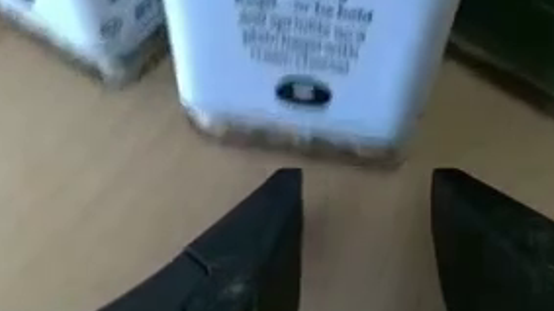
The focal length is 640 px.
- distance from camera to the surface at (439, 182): 4.0 inches
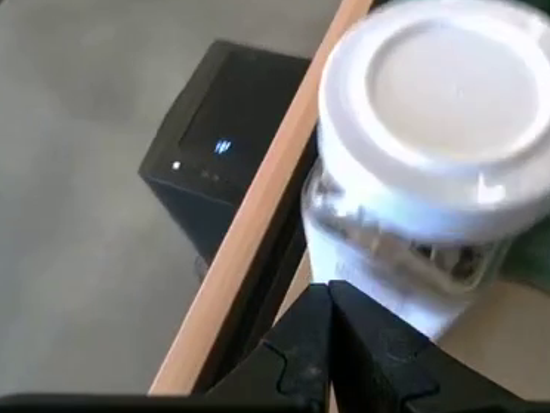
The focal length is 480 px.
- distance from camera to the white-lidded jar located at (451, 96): 3.0 inches
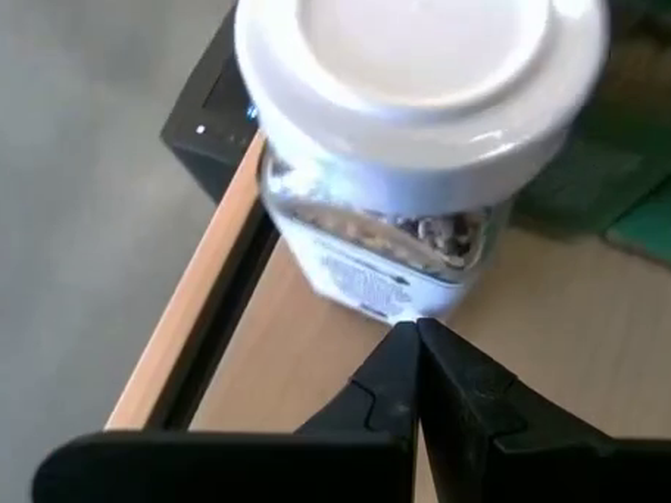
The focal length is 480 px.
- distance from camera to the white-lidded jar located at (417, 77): 2.5 inches
